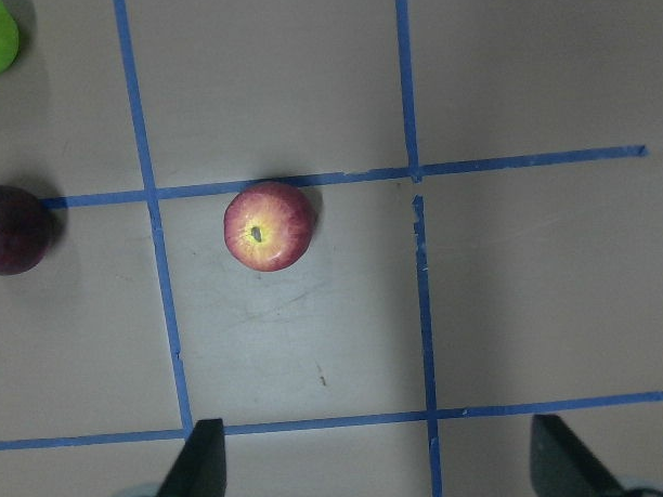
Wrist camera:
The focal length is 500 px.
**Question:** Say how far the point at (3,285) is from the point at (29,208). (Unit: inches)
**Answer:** 3.9 inches

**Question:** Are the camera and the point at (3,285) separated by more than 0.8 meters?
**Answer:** no

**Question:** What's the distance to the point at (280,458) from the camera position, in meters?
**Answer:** 0.503 meters

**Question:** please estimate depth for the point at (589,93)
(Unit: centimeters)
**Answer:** 43.1 centimeters

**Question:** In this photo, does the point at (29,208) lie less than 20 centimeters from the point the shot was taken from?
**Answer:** no

